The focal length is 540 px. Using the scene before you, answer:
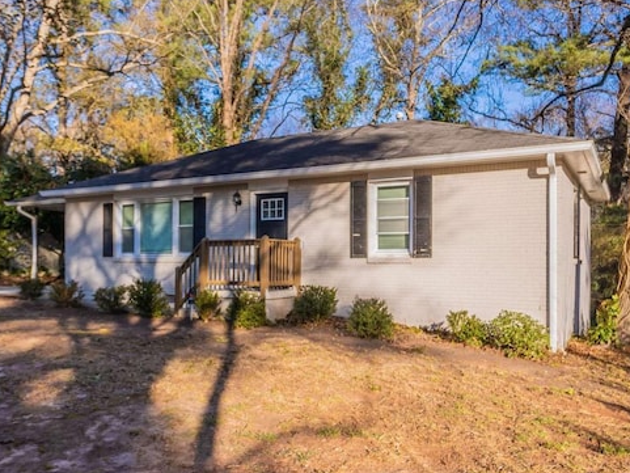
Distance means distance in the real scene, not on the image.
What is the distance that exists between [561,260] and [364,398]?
16.0ft

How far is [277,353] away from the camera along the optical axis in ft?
23.2

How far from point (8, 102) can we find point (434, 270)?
1826cm

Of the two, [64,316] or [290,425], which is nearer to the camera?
[290,425]

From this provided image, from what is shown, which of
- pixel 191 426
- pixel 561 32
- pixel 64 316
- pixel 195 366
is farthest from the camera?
pixel 561 32

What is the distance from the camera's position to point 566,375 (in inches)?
270

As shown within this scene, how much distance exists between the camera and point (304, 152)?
11.3 meters

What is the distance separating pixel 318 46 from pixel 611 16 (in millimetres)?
12104

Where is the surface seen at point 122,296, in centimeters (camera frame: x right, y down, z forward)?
(-398, 124, 1085)

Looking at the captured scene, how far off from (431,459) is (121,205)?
10400mm

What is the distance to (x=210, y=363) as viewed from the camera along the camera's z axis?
252 inches

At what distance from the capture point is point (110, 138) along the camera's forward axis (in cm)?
2215

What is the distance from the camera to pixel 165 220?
11.9 m

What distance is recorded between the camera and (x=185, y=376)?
5.82m

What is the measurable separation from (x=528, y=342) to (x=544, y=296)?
37.8 inches

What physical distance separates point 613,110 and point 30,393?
22.1 meters

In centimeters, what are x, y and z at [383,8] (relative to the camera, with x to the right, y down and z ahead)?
(229, -773, 1841)

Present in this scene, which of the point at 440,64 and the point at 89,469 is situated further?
the point at 440,64

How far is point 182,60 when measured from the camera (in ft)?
77.3

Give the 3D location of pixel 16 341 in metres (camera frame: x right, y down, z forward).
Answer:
(-4.29, 1.50, 7.47)

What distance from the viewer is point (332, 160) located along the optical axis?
9.96 metres

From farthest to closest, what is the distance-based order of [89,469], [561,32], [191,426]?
1. [561,32]
2. [191,426]
3. [89,469]

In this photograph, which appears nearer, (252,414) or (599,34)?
(252,414)
